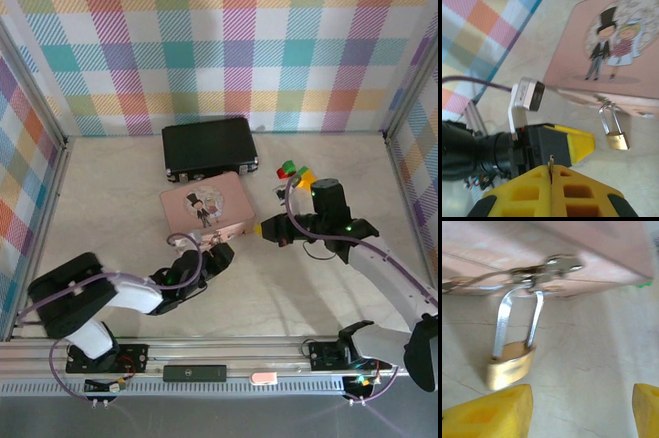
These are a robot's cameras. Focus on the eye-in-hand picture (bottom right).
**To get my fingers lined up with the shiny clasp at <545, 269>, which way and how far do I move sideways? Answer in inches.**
left 0.6 in

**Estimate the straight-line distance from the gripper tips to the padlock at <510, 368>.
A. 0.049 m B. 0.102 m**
A

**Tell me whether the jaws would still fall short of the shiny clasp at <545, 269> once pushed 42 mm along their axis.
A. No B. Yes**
A

